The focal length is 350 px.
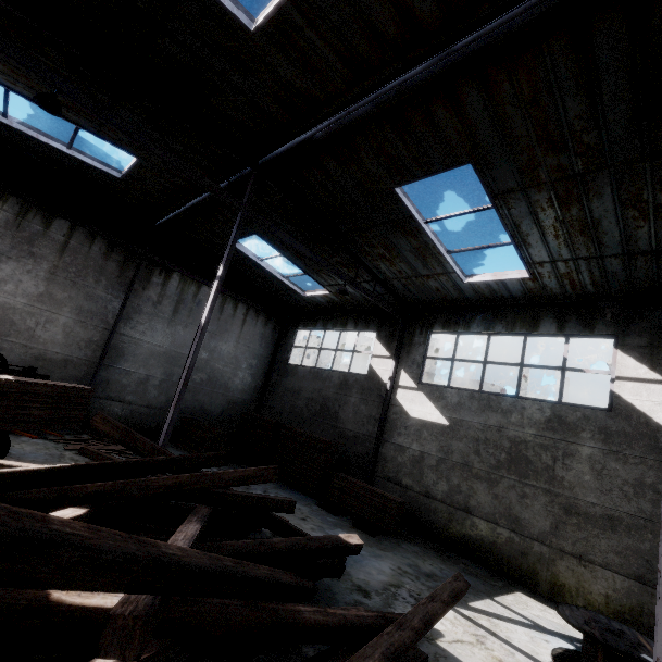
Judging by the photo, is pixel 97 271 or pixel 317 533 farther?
pixel 97 271

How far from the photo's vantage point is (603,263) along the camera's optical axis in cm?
862

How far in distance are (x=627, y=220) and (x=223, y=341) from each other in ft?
50.9

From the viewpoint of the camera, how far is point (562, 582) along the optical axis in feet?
27.8

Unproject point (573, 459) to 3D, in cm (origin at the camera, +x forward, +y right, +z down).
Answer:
(915, 632, 336)

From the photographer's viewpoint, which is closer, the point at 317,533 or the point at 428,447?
the point at 317,533

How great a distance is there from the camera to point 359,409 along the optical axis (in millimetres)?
14337

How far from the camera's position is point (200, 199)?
11609mm

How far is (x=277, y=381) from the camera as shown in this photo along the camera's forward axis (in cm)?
1859

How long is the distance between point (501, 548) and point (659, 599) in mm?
8858

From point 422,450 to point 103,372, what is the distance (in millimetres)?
12580

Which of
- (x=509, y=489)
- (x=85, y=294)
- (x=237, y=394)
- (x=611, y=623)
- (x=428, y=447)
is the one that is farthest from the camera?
(x=237, y=394)

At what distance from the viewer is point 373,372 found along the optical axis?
14491mm

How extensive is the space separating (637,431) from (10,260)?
1928 centimetres

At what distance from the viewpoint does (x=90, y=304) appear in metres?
13.4

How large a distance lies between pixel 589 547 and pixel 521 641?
360 cm

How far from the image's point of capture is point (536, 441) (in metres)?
9.83

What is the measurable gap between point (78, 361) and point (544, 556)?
53.5ft

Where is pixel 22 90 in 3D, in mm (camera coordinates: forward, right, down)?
(8071, -7225, -5609)

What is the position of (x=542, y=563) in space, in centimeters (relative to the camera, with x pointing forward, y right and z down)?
(883, 536, 590)

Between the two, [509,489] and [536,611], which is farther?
[509,489]

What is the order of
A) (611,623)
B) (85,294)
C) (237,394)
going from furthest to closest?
(237,394)
(85,294)
(611,623)

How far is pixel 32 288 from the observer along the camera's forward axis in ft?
39.8
